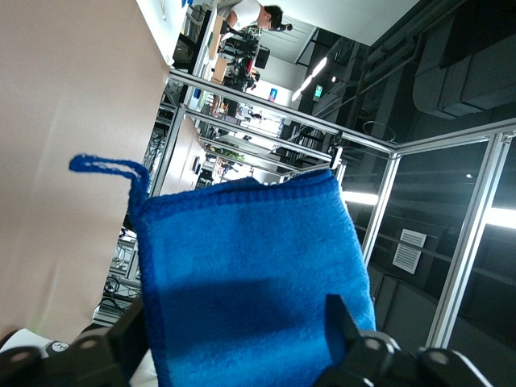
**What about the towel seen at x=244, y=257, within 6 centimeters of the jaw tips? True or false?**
True

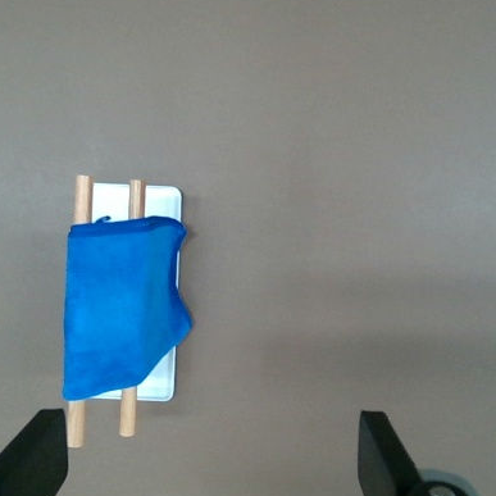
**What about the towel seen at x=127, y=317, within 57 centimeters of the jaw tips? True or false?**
True

